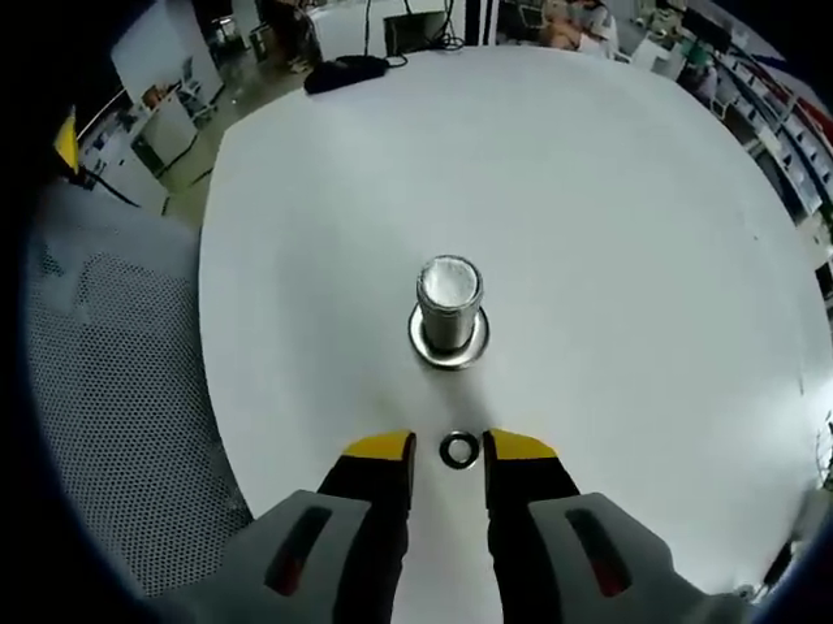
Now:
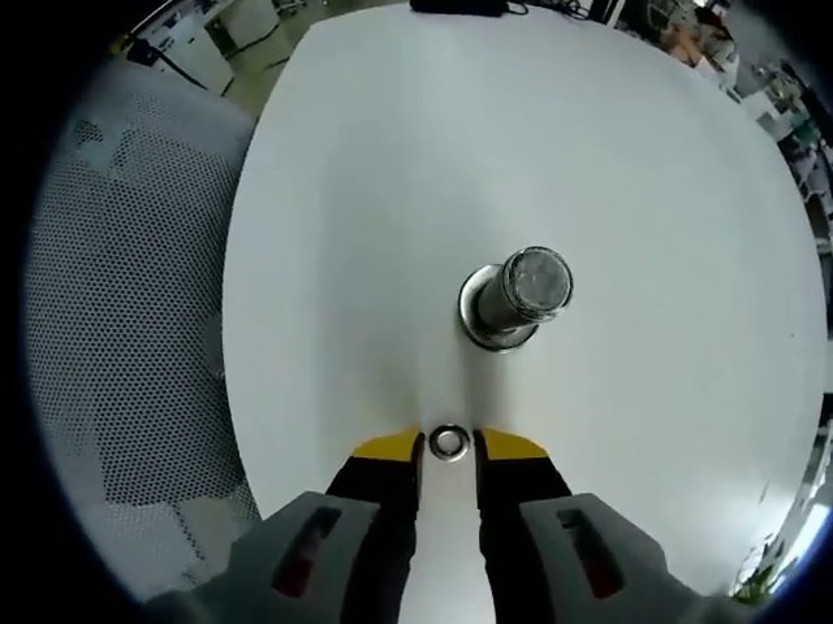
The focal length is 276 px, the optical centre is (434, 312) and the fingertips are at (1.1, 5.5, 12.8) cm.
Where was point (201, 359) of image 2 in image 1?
[210, 475]
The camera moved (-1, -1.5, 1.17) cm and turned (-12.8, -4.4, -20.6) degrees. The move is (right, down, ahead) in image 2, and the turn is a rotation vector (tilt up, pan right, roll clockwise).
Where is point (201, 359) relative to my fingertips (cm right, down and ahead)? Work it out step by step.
Same point in image 1: (210, 475)
Lens distortion: too large to triangulate
Estimated depth ≈ 14.0 cm
Right of the camera ≈ -16.5 cm
Down from the camera ≈ 3.3 cm
Offset = (right, down, depth) − fingertips = (-16.5, 3.3, 14.0) − (1.1, 5.5, 12.8) = (-17.6, -2.2, 1.2) cm
If I closed now, would that point be between the fingertips? no
